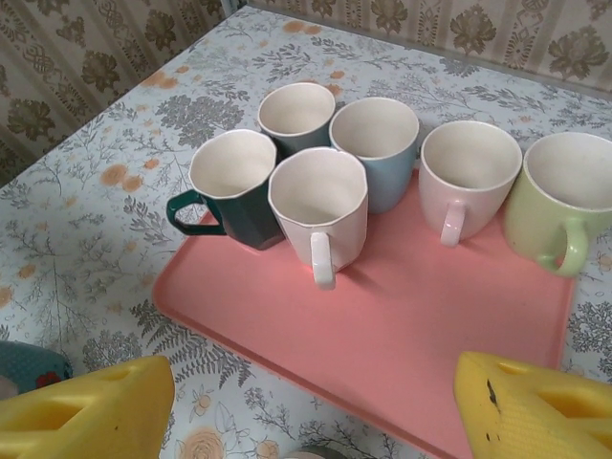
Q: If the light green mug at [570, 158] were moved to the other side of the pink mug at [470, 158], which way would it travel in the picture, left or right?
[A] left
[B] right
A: A
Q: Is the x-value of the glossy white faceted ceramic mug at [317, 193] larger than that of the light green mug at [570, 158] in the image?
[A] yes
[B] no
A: B
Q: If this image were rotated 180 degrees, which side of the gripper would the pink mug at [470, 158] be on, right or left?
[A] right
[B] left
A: B
